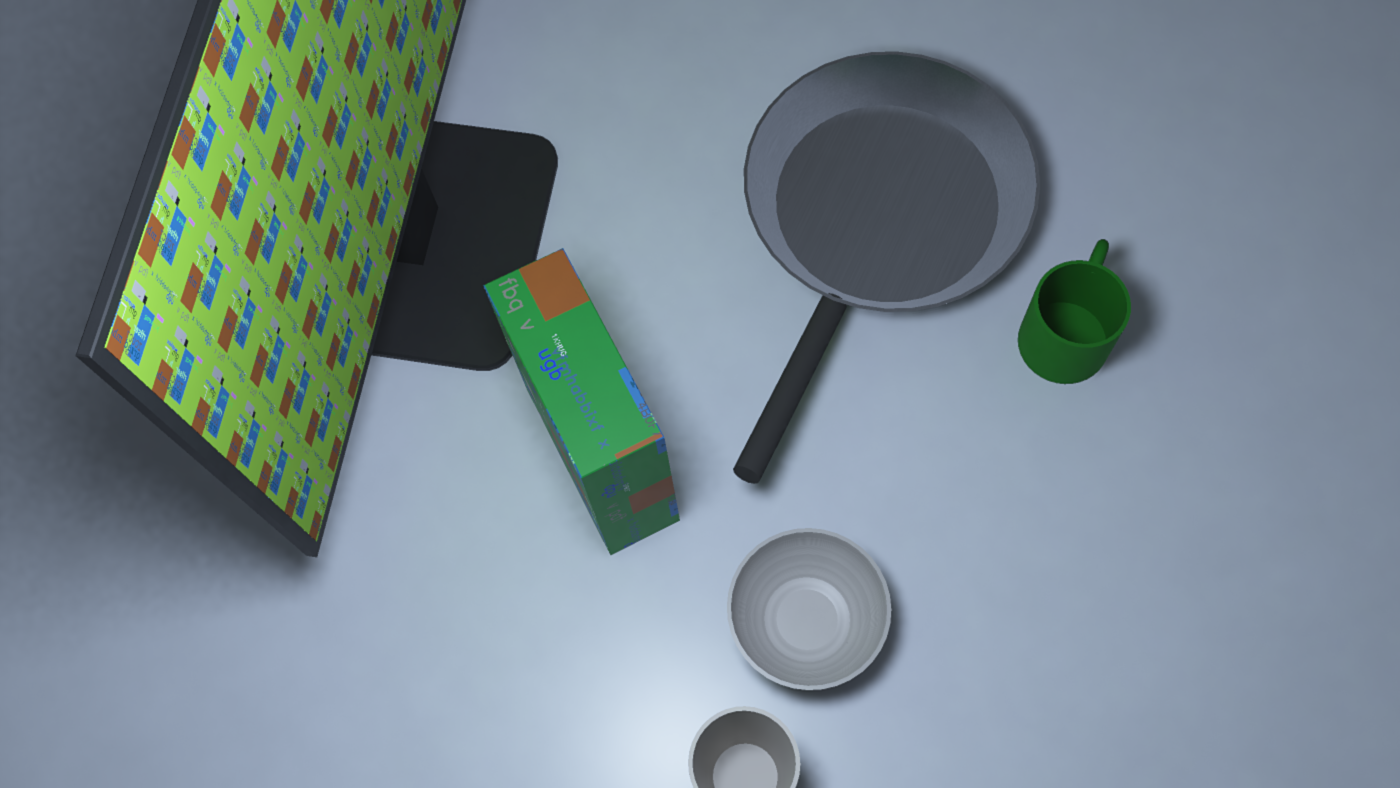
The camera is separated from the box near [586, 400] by 37.9 in.
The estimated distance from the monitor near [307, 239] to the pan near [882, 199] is 19.9 in.
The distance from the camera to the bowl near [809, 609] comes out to 43.6 in.
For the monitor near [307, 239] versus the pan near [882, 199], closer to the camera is the monitor.
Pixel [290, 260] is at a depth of 35.6 in.
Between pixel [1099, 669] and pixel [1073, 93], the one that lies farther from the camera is pixel [1073, 93].
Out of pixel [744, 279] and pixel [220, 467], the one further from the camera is pixel [744, 279].
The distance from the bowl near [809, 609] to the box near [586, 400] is 10.5 in.
